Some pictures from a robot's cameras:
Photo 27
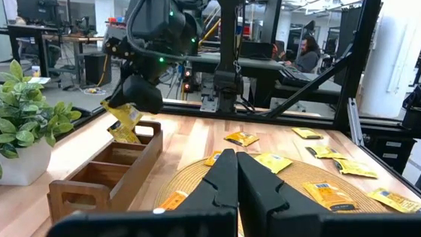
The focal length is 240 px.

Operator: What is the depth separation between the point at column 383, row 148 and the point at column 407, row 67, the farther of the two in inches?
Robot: Close to 80.2 inches.
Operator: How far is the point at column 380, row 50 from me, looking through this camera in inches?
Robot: It's 116.3 inches away.
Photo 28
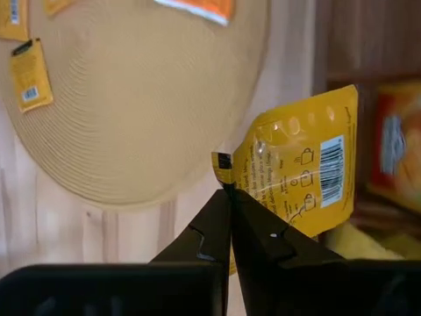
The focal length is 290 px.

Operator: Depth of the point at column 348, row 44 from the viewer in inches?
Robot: 7.1 inches, roughly.
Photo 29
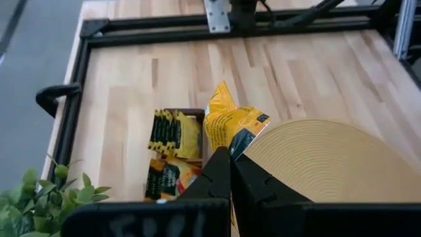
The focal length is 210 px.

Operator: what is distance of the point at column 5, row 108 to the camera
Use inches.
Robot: Around 53.5 inches.
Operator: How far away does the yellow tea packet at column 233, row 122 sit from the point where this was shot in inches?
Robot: Around 4.4 inches.
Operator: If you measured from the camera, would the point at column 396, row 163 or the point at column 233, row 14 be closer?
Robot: It's the point at column 396, row 163.
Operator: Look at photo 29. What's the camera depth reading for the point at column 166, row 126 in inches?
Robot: Maybe 12.6 inches.
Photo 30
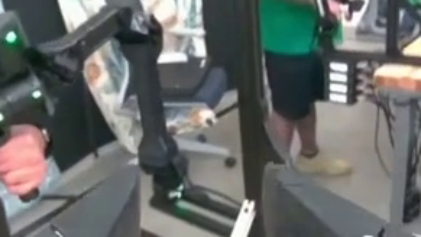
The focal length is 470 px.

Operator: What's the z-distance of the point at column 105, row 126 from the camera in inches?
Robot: The depth is 126.0 inches.
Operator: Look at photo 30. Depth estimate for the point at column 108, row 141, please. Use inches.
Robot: Around 128.5 inches.
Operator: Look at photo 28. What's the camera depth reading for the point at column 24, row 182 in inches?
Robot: 15.2 inches.
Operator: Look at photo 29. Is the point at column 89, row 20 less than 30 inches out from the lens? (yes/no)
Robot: Yes
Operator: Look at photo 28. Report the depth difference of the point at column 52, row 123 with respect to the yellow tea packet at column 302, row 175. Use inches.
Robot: 8.1 inches behind.
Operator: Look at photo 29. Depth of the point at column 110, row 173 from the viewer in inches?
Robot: Depth: 14.2 inches.
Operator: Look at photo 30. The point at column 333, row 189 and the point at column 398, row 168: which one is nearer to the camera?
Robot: The point at column 398, row 168 is closest.
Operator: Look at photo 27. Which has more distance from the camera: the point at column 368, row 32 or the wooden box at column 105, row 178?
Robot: the point at column 368, row 32
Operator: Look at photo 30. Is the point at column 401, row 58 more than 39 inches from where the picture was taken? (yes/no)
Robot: Yes
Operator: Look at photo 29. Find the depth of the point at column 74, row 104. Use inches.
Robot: 16.0 inches or so.
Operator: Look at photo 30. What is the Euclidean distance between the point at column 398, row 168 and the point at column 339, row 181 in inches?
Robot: ~29.5 inches
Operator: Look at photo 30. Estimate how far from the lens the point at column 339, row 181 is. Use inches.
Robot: Around 100.0 inches.
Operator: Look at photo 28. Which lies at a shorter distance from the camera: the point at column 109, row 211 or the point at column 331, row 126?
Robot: The point at column 331, row 126 is closer.
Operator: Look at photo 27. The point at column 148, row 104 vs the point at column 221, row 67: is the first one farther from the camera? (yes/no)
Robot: No
